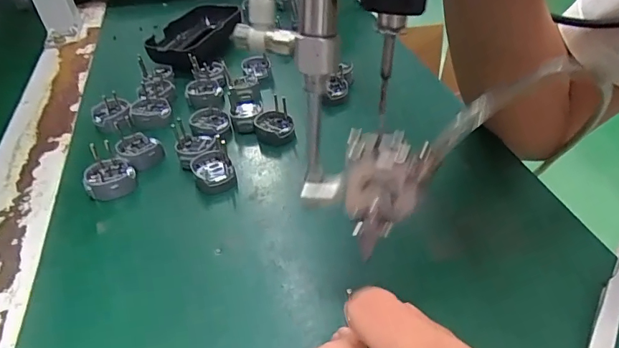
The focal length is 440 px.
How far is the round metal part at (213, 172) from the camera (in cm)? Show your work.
Edge pixels: (207, 151), (220, 193)
Physical size ≈ 2.8 cm
Size in pixels = √((220 − 207)² + (193 − 151)²) = 44 px
Depth = focal length × physical size / size in pixels = 440 × 2.8 / 44 = 28.0 cm
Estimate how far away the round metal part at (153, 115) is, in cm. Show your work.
Edge pixels: (129, 113), (172, 113)
Physical size ≈ 3.3 cm
Size in pixels = 172 − 129 = 43 px
Depth = focal length × physical size / size in pixels = 440 × 3.3 / 43 = 33.8 cm
